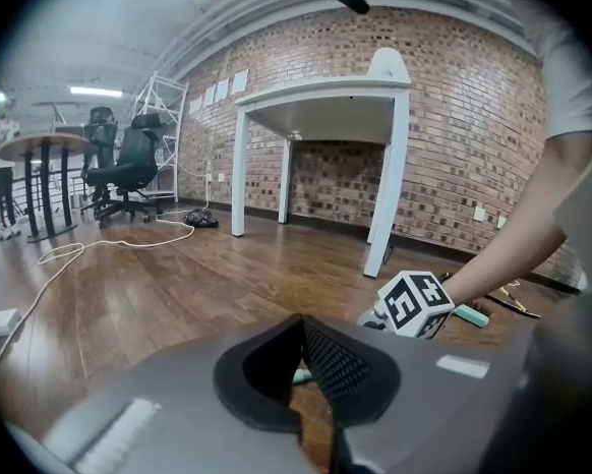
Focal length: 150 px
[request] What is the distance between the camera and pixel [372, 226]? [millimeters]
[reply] 962 mm
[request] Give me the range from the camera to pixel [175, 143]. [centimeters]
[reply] 178.9 cm
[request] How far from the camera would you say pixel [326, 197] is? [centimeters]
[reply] 115.2 cm
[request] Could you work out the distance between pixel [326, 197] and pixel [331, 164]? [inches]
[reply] 10.2 in
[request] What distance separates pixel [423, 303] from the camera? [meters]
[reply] 0.134 m
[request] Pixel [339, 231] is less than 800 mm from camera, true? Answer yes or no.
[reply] no
